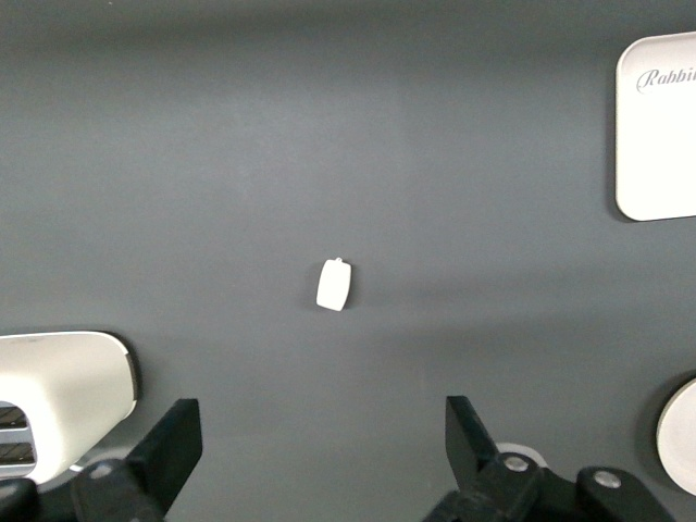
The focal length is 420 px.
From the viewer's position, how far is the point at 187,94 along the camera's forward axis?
530 mm

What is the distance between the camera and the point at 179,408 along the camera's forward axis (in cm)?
13.9

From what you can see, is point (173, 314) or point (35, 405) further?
point (173, 314)

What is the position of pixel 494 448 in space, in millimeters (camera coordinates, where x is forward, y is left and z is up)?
(116, -39, -51)

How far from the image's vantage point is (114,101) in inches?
21.02

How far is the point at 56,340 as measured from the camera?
1.782ft

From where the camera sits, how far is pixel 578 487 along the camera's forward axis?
102 millimetres

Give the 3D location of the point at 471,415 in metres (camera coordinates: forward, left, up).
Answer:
(0.133, -0.038, -0.048)

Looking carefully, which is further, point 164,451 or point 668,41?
point 668,41

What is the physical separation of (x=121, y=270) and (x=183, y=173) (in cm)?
16.0

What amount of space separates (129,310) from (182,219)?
151 mm

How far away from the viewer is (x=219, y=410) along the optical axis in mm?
605

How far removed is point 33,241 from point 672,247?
2.808ft

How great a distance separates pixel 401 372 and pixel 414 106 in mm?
355

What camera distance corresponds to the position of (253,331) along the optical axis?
0.583m

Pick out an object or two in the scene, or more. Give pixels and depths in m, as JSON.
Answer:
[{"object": "bun", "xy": [335, 285], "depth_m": 0.559}]

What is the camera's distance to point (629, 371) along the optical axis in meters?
0.581
